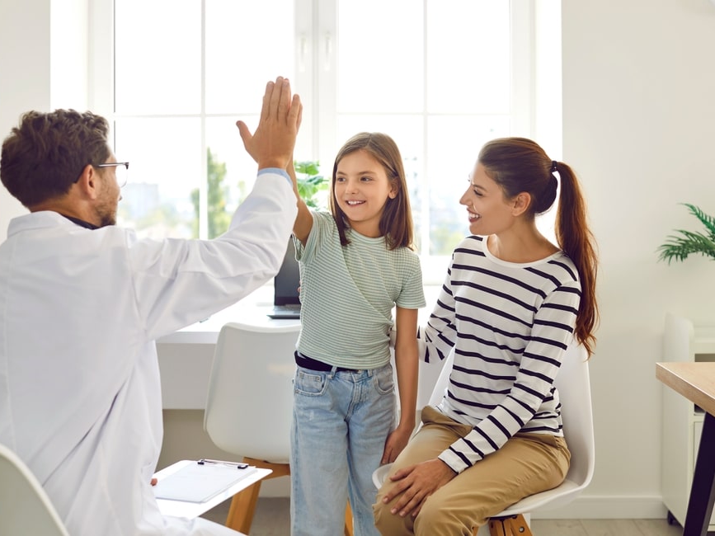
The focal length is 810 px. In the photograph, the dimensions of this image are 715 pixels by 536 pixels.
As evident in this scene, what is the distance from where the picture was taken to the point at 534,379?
5.42 ft

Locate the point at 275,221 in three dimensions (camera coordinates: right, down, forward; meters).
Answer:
(-0.13, -0.08, 1.32)

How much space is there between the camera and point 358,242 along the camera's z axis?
1826mm

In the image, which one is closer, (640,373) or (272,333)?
(272,333)

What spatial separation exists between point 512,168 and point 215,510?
1.87 m

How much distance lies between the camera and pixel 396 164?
1.87 metres

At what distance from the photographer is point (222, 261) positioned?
4.09ft

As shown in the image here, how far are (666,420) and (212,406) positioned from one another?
5.27ft

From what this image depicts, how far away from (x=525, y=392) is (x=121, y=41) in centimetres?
235

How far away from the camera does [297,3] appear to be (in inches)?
126

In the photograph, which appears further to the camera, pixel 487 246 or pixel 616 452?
pixel 616 452

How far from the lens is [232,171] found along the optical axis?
3262mm

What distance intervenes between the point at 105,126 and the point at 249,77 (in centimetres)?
198

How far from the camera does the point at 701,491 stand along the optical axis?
1.73 metres

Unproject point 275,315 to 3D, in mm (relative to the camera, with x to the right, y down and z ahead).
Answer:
(-267, 153, 2618)

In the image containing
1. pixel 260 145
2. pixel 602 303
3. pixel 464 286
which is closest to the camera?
pixel 260 145

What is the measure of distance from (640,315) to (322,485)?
59.9 inches

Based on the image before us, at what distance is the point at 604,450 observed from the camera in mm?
2855

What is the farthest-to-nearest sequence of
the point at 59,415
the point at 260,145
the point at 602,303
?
the point at 602,303
the point at 260,145
the point at 59,415

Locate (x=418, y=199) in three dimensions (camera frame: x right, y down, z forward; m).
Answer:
(0.25, -0.28, 3.28)

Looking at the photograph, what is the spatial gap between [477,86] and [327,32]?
2.08 feet

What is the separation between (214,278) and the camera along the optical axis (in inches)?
49.0

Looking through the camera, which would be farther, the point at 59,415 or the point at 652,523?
the point at 652,523
